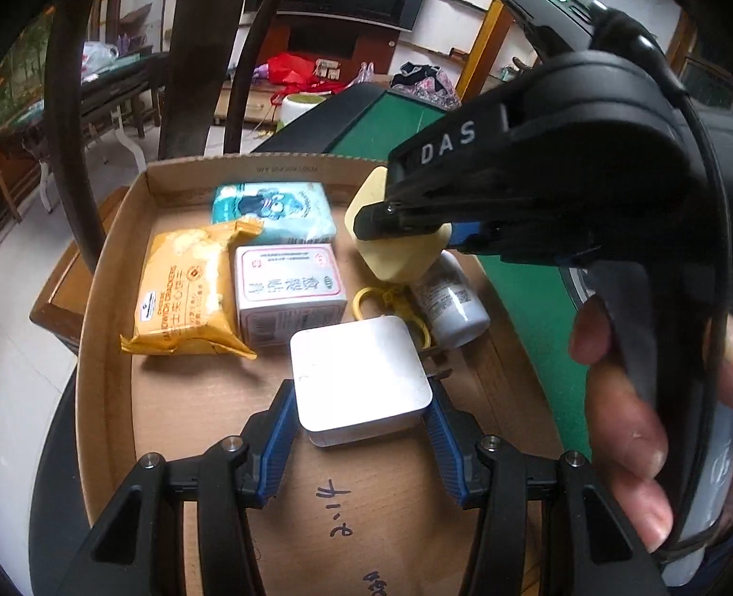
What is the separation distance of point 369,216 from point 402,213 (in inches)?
1.16

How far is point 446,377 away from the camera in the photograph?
159 mm

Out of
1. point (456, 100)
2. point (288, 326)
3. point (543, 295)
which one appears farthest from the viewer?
point (456, 100)

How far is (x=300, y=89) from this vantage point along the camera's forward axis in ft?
5.15

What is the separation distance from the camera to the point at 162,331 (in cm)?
9.8

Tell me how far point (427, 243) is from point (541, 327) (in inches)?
5.89

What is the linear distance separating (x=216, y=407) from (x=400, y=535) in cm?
10.3

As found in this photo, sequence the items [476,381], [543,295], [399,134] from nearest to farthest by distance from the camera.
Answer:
1. [476,381]
2. [543,295]
3. [399,134]

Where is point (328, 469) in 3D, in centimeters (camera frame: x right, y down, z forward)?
(-1.6, 7.5, 11.3)

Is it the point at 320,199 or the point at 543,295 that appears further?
the point at 543,295

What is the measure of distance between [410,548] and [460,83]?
2.34m

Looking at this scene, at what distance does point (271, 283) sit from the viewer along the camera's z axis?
0.376 feet

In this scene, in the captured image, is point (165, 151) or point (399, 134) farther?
point (399, 134)

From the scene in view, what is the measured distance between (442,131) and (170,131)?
0.32m

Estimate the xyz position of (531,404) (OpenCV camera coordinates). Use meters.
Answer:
(0.089, 0.056, 0.133)

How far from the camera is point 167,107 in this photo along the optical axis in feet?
0.65

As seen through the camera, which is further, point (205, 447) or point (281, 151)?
point (281, 151)

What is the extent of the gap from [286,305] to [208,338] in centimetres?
3.6

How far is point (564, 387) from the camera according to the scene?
0.603 ft

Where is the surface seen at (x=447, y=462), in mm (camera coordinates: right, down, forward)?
(25, 49, 76)

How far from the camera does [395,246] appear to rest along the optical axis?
0.469 ft

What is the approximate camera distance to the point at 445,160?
0.206 ft

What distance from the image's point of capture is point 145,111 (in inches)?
60.02
